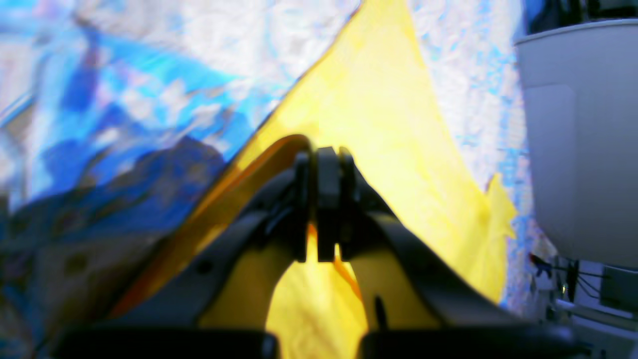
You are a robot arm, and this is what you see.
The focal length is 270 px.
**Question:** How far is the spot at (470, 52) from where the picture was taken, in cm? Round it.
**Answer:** Around 43 cm

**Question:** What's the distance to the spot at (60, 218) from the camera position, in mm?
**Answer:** Around 115 mm

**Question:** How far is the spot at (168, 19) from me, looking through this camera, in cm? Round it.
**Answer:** Around 14 cm

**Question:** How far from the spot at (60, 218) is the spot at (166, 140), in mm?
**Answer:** Around 56 mm

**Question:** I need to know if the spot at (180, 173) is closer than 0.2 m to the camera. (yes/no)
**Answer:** Yes

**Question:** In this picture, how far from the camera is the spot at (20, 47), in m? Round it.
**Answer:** Around 0.11 m

